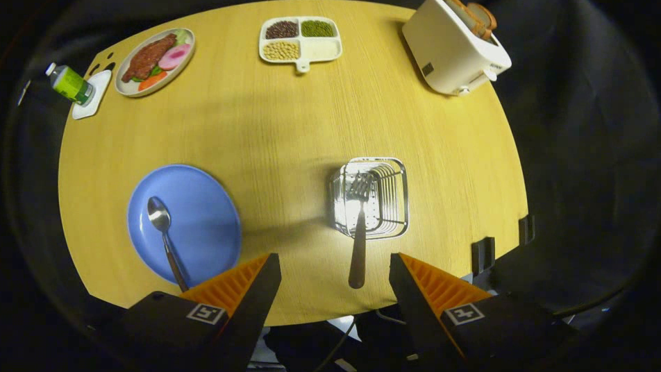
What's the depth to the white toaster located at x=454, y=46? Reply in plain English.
The range from the camera to the white toaster located at x=454, y=46 is 26.5cm.
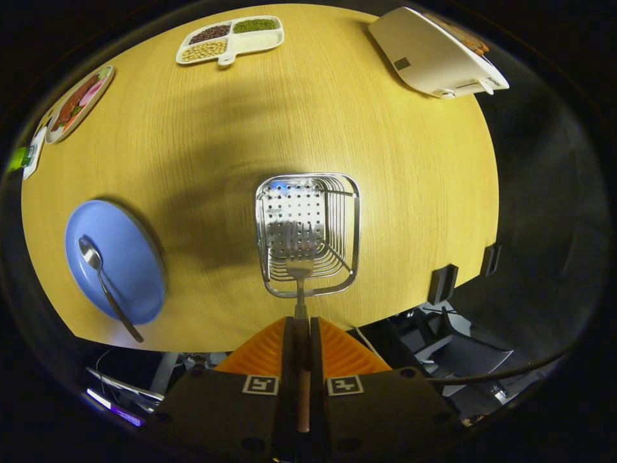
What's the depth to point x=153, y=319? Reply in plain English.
The range from the camera to point x=153, y=319 is 21.4cm.
